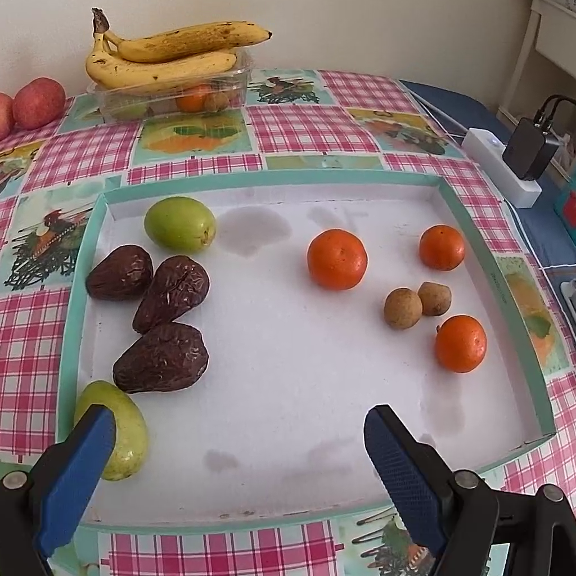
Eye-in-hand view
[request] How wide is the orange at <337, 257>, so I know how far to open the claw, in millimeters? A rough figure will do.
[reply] 38
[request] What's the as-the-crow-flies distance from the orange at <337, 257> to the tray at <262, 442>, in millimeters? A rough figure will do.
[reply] 118
